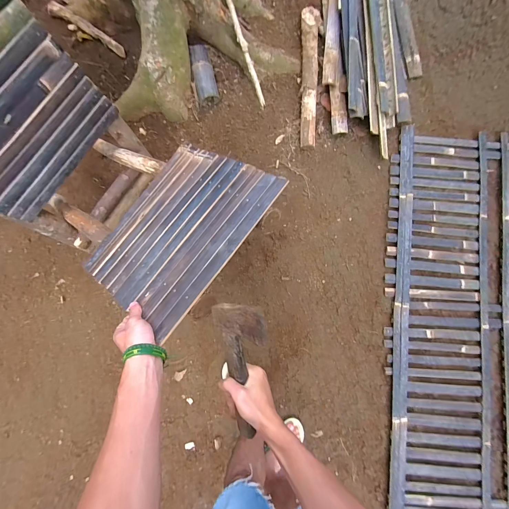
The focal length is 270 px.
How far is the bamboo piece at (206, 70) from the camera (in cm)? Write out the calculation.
Opposite edges: (196, 44), (209, 101)
True size ≈ 26.6 cm
Apparent size = √((209 − 196)² + (101 − 44)²) = 58 px
Distance = focal length × true size / apparent size = 270 × 26.6 / 58 = 123.8 cm
